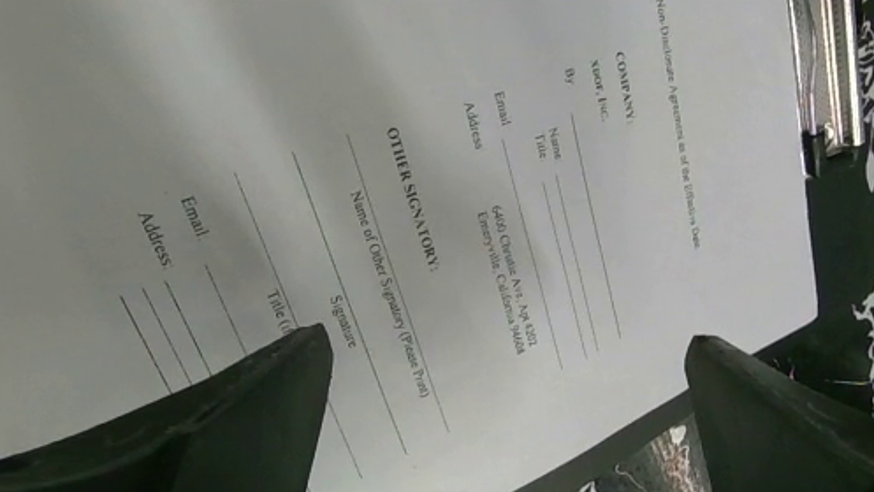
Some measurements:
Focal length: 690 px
- end effector to the sheet at column 398, row 97 axial (inches): 2
- sideways move to the sheet at column 398, row 97 (inches; count left as positive): +1
- finger-to-clip at column 830, row 9 gap (inches): 7
